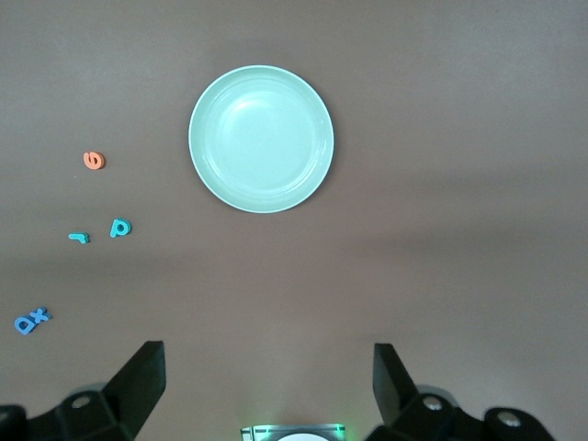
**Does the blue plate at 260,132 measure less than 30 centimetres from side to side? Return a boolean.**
True

